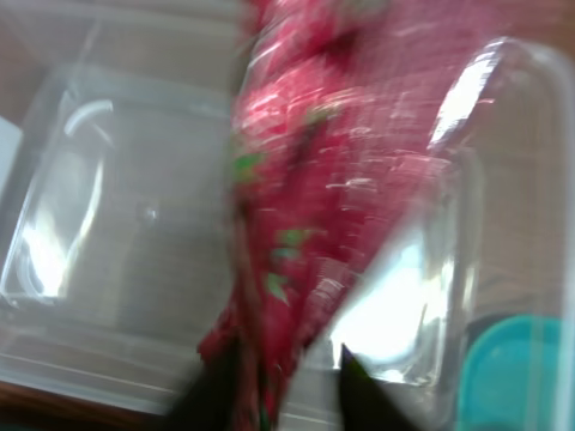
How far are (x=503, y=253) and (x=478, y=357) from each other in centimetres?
7.3

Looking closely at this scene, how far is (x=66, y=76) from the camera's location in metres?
0.282

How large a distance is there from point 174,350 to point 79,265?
0.089 metres

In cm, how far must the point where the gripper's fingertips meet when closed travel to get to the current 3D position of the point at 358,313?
16.6

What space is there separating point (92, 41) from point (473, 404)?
12.78 inches

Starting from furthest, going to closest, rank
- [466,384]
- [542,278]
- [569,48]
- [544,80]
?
[569,48], [542,278], [466,384], [544,80]

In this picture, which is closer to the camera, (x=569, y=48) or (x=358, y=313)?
(x=358, y=313)

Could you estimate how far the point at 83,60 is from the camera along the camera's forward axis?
0.267 m

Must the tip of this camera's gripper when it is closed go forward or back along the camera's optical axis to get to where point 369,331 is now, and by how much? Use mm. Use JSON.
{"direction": "forward", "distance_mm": 154}

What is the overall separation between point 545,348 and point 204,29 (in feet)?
0.927

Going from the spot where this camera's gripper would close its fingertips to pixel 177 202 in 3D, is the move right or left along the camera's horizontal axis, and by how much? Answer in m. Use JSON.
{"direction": "left", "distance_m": 0.077}

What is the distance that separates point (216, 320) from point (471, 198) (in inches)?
7.73

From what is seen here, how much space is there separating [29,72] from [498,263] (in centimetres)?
33.7

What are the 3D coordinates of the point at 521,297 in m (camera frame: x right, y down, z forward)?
(0.157, 0.055, 0.259)

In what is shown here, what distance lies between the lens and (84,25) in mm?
216

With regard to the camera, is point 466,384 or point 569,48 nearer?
point 466,384

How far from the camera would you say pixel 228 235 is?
26.8 cm

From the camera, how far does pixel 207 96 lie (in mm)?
283

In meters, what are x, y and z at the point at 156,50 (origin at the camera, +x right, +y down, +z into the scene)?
(-0.080, -0.100, 0.236)

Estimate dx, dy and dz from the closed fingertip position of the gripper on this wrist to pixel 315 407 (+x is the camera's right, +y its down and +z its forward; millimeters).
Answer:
(18, 86, 146)

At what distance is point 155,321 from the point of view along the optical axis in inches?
10.03

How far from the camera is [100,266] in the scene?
26.5cm

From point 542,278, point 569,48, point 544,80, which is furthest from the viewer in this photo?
point 569,48

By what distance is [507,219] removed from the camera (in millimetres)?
272

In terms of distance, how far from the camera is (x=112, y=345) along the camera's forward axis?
249 mm

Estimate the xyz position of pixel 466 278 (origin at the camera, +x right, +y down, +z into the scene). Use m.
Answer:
(0.121, 0.043, 0.262)

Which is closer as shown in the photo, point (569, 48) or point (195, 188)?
point (195, 188)
